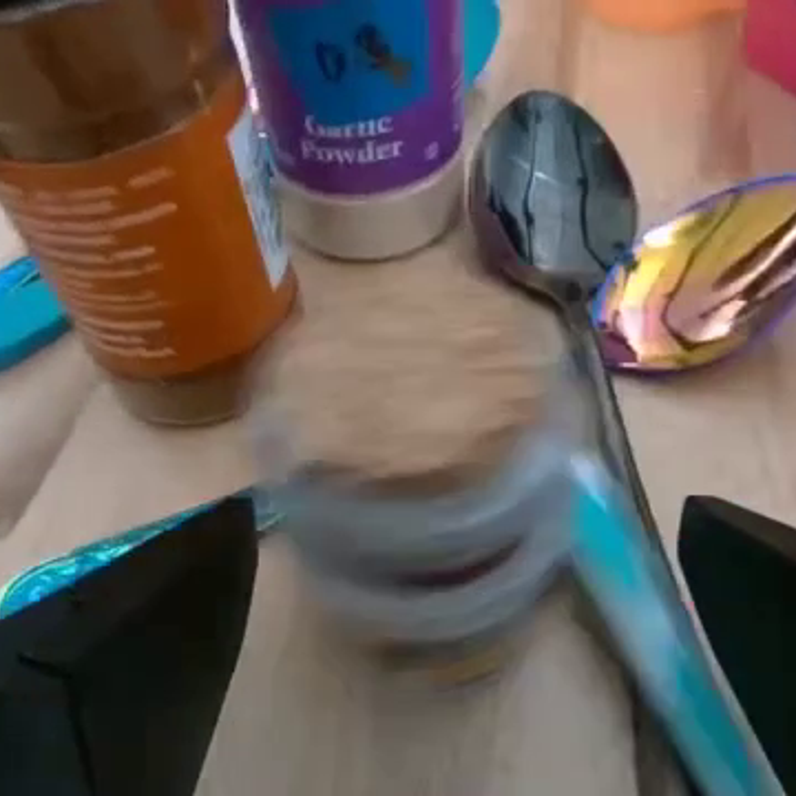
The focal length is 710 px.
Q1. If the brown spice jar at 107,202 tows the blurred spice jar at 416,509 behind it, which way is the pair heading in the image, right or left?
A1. Left.

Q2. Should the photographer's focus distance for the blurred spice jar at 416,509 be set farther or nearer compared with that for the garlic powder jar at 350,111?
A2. Nearer.

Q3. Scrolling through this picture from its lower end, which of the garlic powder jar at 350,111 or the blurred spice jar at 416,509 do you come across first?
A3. The blurred spice jar.

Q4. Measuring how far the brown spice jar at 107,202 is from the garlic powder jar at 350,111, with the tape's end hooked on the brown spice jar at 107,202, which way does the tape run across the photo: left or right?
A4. Right.

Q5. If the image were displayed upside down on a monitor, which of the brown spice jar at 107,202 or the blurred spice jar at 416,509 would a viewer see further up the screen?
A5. The blurred spice jar.

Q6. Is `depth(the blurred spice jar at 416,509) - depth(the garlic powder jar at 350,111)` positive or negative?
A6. Negative.

